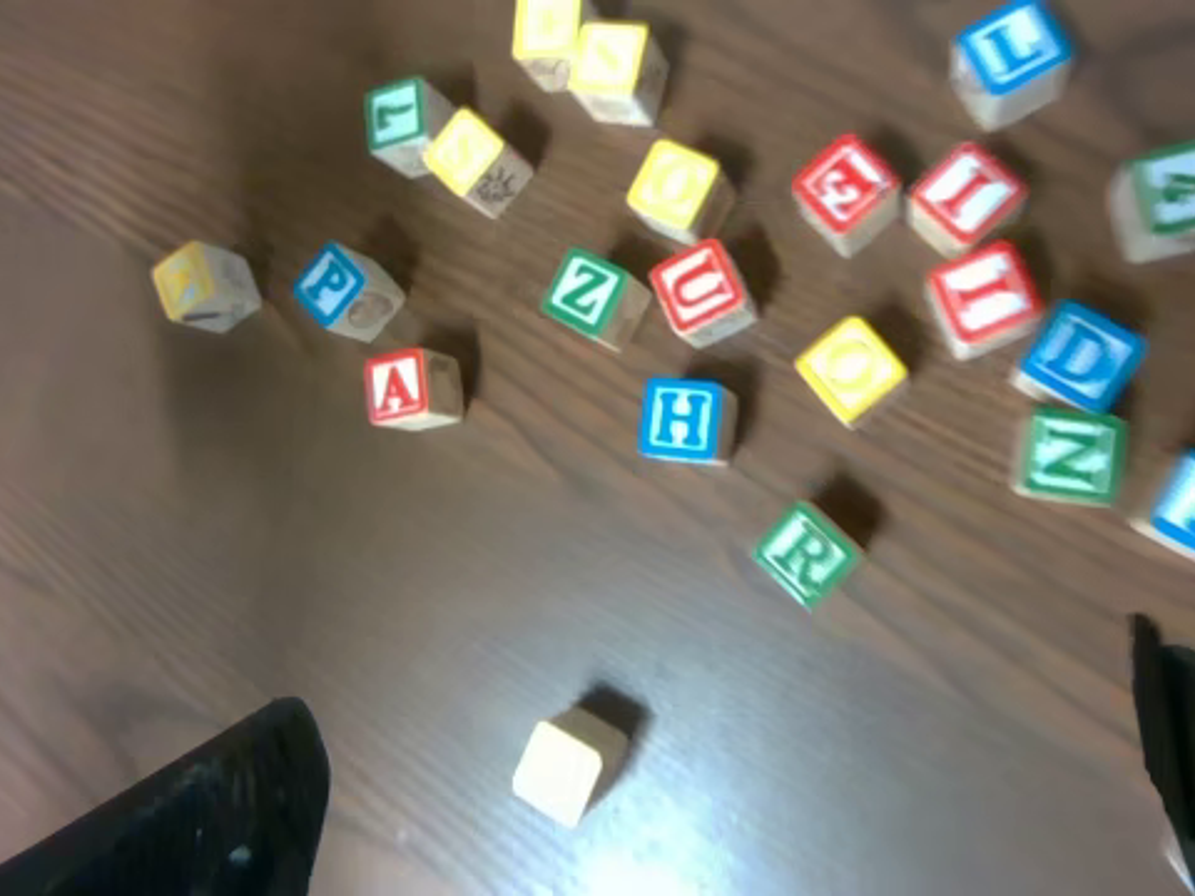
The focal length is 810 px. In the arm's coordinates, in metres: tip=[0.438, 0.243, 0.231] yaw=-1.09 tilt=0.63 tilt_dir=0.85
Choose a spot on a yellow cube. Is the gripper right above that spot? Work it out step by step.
Yellow cube: pixel (852, 372)
Where the gripper would land: (854, 621)
Offset right in the image ≈ 0.003 m
Offset up in the image ≈ 0.092 m
Image right, in the arm's axes = (cos(yaw), sin(yaw)) = (cos(-1.09), sin(-1.09)) = (0.462, -0.887)
Image up, in the arm's axes = (-sin(yaw), cos(yaw)) = (0.887, 0.462)
Move = offset right × image right + offset up × image up = 0.003 × (0.462, -0.887) + 0.092 × (0.887, 0.462) = (0.083, 0.040) m
Goal = tip + move = (0.438, 0.243) + (0.083, 0.040) = (0.521, 0.283) m
Distance to move = √(0.083² + 0.040²) = 0.092 m
Lined up (within 0.02 m)? 0.092 ≥ 0.02, so no
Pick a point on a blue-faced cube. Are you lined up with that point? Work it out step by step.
Blue-faced cube: pixel (1086, 357)
Where the gripper would land: (854, 621)
Offset right in the image ≈ 0.083 m
Offset up in the image ≈ 0.093 m
Image right, in the arm's axes = (cos(yaw), sin(yaw)) = (cos(-1.09), sin(-1.09)) = (0.462, -0.887)
Image up, in the arm's axes = (-sin(yaw), cos(yaw)) = (0.887, 0.462)
Move = offset right × image right + offset up × image up = 0.083 × (0.462, -0.887) + 0.093 × (0.887, 0.462) = (0.121, -0.031) m
Goal = tip + move = (0.438, 0.243) + (0.121, -0.031) = (0.559, 0.212) m
Distance to move = √(0.121² + (-0.031)²) = 0.125 m
Lined up (within 0.02 m)? 0.125 ≥ 0.02, so no
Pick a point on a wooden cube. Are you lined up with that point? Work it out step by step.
Wooden cube: pixel (205, 284)
Where the gripper would land: (854, 621)
Offset right in the image ≈ -0.298 m
Offset up in the image ≈ 0.150 m
Image right, in the arm's axes = (cos(yaw), sin(yaw)) = (cos(-1.09), sin(-1.09)) = (0.462, -0.887)
Image up, in the arm's axes = (-sin(yaw), cos(yaw)) = (0.887, 0.462)
Move = offset right × image right + offset up × image up = -0.298 × (0.462, -0.887) + 0.150 × (0.887, 0.462) = (-0.005, 0.334) m
Goal = tip + move = (0.438, 0.243) + (-0.005, 0.334) = (0.433, 0.577) m
Distance to move = √((-0.005)² + 0.334²) = 0.334 m
Lined up (within 0.02 m)? 0.334 ≥ 0.02, so no
